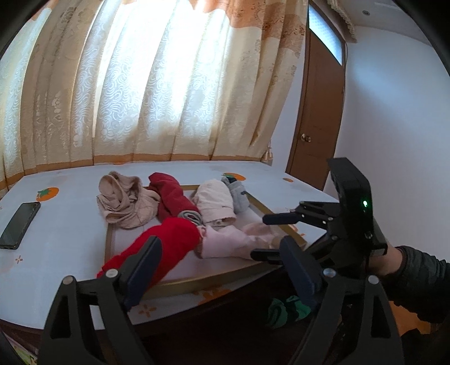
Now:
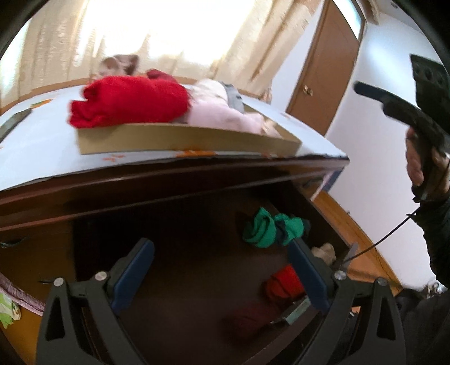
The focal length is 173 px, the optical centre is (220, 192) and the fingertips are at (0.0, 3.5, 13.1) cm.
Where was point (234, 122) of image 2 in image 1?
[242, 248]
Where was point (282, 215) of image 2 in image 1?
[293, 297]
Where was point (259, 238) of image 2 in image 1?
[273, 322]
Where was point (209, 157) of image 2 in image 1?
[225, 293]
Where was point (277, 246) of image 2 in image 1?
[290, 323]
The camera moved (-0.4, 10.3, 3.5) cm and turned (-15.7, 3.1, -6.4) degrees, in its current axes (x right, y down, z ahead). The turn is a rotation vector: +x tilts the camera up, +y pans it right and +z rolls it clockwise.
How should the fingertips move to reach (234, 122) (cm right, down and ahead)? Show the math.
Match in image 1: (242, 248)
Lens distortion: too large to triangulate
Depth ≈ 20.0 cm
Right of the camera ≈ 1.8 cm
Down from the camera ≈ -8.6 cm
From the fingertips = (right, down, depth) - fingertips = (1.8, -8.6, 20.0) - (0.0, 3.5, 13.1) = (1.8, -12.1, 6.9) cm
Between the fingers? no
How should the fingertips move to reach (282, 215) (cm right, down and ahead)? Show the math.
Match in image 1: (293, 297)
Lens distortion: too large to triangulate
Depth ≈ 29.6 cm
Right of the camera ≈ 11.3 cm
Down from the camera ≈ 4.2 cm
From the fingertips = (right, down, depth) - fingertips = (11.3, 4.2, 29.6) - (0.0, 3.5, 13.1) = (11.3, 0.7, 16.5) cm
Between the fingers? no
